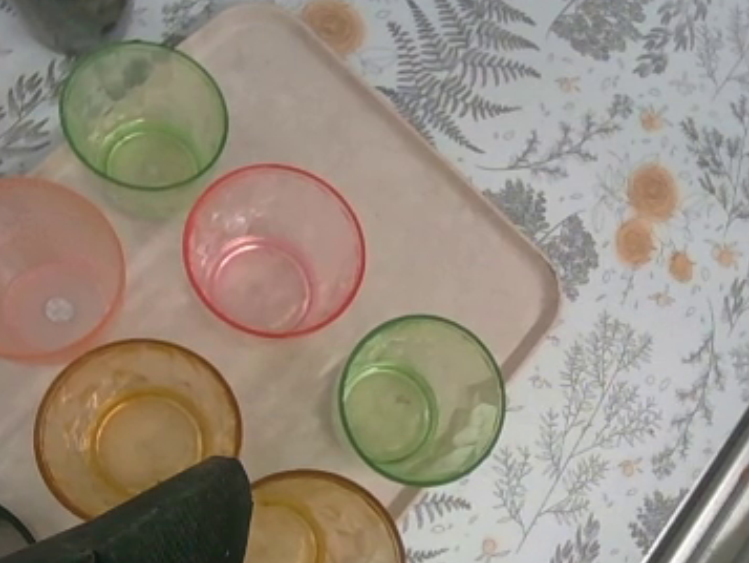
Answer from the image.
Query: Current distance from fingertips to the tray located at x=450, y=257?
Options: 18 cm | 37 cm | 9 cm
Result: 37 cm
